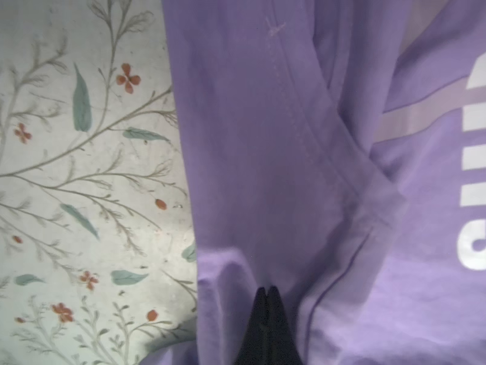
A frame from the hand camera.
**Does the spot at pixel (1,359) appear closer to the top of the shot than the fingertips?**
no

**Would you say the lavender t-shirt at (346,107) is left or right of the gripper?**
right

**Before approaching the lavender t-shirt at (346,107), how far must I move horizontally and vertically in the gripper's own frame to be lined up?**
3.8 cm right; 7.4 cm up

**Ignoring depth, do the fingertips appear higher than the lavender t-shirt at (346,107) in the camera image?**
no

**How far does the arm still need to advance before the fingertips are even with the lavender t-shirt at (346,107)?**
3.6 cm

